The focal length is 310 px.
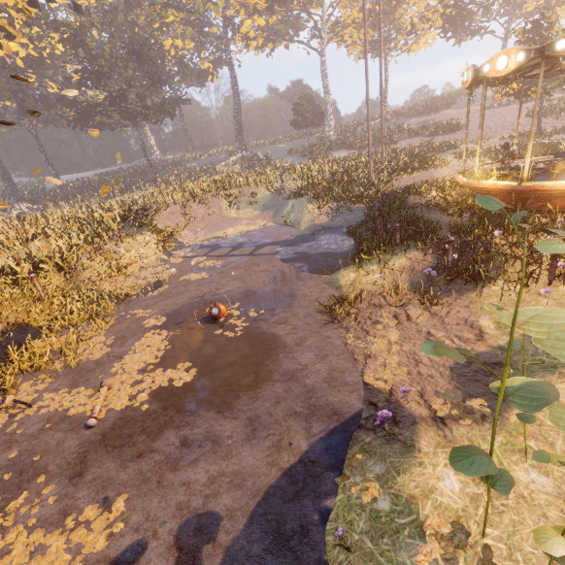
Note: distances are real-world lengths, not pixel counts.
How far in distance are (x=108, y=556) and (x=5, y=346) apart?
23.8 feet

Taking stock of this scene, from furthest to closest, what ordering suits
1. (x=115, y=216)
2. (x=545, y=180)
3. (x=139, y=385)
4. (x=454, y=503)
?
(x=115, y=216), (x=545, y=180), (x=139, y=385), (x=454, y=503)

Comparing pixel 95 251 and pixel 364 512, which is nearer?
pixel 364 512

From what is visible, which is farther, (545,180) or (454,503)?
(545,180)

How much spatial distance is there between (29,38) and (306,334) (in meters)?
46.5

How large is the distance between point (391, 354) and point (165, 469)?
4267 mm

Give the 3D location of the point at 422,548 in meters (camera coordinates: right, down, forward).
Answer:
(1.39, 2.65, 3.10)

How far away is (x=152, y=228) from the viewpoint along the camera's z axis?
15.9m

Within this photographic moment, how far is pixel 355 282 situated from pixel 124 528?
23.6 ft

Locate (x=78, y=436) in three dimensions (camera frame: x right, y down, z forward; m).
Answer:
(-3.56, 2.68, 5.30)

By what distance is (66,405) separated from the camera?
19.9 ft

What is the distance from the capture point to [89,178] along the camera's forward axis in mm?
50347

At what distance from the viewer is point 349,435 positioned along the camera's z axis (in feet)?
15.0

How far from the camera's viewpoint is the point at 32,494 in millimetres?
4391

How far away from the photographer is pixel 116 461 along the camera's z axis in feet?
15.5

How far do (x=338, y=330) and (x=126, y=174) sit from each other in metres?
51.1

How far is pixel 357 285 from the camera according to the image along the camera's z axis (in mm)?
8801

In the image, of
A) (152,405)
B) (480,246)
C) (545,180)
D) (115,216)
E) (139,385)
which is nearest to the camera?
(152,405)

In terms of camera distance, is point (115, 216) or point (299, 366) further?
point (115, 216)

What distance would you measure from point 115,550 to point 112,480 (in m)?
1.04

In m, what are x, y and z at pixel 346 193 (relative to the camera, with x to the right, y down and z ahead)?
(3.67, -5.16, 18.19)

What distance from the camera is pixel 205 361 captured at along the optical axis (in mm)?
6793

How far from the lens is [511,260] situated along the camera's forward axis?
7.33 m
